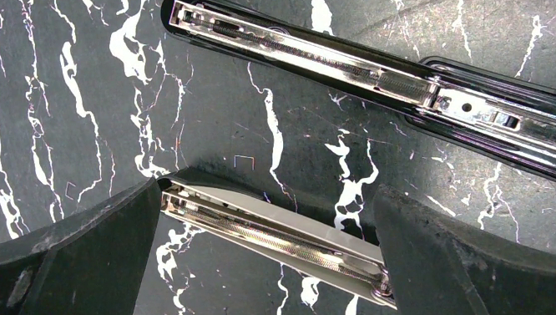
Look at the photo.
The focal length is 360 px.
- Which is the more faraway one, the spot at [467, 275] or the spot at [310, 296]?
- the spot at [310, 296]
- Which is the more faraway one, the spot at [50, 73] or the spot at [451, 286]?
- the spot at [50, 73]
- Which is the more faraway one, the spot at [147, 241] or the spot at [239, 64]?
- the spot at [239, 64]
- I want to know how far the spot at [310, 296] is from the spot at [50, 73]. Roughly is fine.
- 238 mm
- Depth to the spot at [441, 109], please. Roughly is fine.
- 159 mm
